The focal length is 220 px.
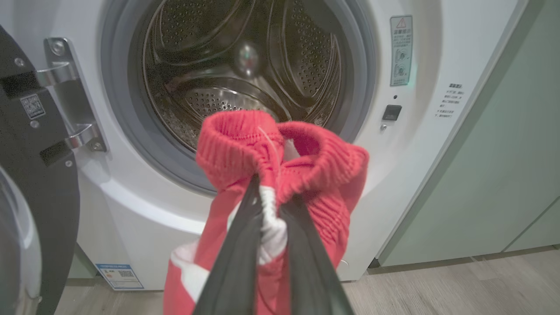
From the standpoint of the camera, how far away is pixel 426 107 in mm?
283

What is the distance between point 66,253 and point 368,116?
1.389 ft

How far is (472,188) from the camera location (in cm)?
39.9

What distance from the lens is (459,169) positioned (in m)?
0.36

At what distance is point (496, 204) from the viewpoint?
44.5 cm

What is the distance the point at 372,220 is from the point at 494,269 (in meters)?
0.61

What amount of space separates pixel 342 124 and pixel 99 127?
32.5cm

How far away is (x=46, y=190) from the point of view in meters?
0.21

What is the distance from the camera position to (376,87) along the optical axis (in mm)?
280

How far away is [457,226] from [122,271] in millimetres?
737

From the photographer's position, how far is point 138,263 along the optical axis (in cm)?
42.2

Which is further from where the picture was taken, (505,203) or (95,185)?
(505,203)

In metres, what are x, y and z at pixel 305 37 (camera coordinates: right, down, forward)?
(0.071, -0.291, 0.549)

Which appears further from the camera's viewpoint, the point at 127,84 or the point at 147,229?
the point at 147,229

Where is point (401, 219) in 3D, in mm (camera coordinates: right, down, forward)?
(256, 143, 443)

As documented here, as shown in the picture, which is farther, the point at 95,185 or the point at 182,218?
the point at 182,218

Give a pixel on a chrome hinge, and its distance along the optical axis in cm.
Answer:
(66, 92), 23.5 cm

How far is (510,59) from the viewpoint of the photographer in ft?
0.86
